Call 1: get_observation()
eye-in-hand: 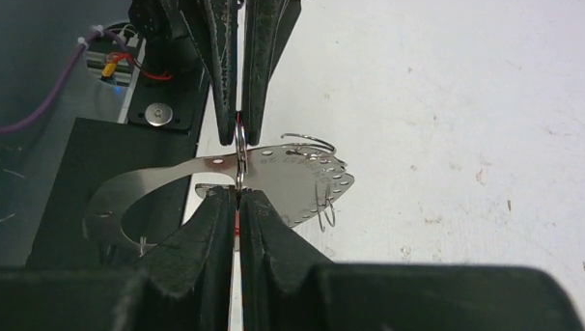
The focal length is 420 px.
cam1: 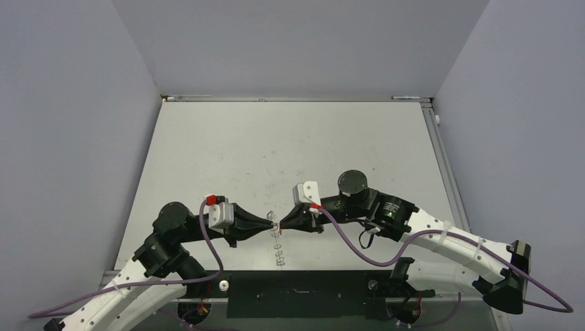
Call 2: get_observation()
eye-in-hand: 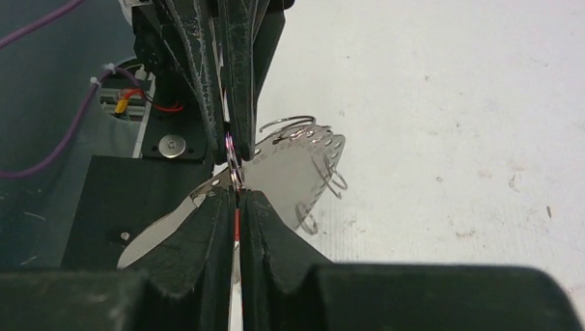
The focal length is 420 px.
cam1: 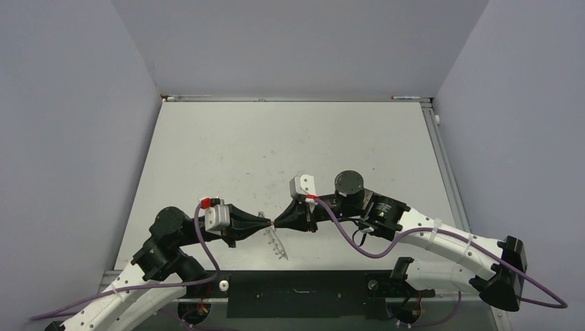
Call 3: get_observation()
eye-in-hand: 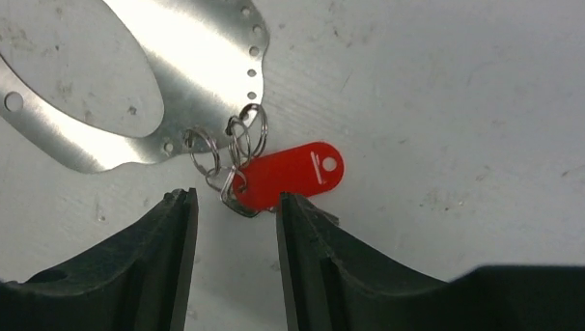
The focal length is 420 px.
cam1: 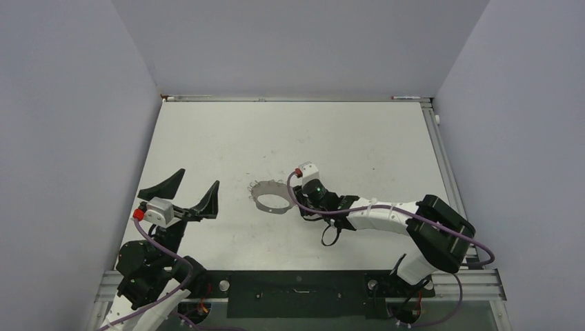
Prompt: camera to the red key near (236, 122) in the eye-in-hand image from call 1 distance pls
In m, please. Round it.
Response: 0.15 meters

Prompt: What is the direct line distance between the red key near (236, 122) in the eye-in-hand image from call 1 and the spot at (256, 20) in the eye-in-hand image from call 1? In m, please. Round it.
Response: 0.03 meters

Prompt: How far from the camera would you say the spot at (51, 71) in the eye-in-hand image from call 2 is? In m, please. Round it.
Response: 0.49 meters

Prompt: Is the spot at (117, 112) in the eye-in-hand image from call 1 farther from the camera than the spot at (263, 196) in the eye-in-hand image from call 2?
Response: yes

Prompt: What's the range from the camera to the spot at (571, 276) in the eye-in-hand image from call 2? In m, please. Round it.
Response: 0.43 meters

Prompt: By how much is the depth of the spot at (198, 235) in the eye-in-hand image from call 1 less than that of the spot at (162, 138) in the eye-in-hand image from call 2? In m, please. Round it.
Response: 0.35 meters

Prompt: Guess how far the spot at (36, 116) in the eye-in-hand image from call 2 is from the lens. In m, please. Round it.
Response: 0.46 meters

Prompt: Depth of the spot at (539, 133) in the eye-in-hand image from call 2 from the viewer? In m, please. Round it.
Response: 0.50 meters

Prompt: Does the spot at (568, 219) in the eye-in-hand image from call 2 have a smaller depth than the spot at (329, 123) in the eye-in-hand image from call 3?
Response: no

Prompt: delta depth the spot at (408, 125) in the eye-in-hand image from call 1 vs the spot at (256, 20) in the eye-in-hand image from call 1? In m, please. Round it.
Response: 0.37 meters

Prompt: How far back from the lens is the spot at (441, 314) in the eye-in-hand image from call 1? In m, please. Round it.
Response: 0.03 meters

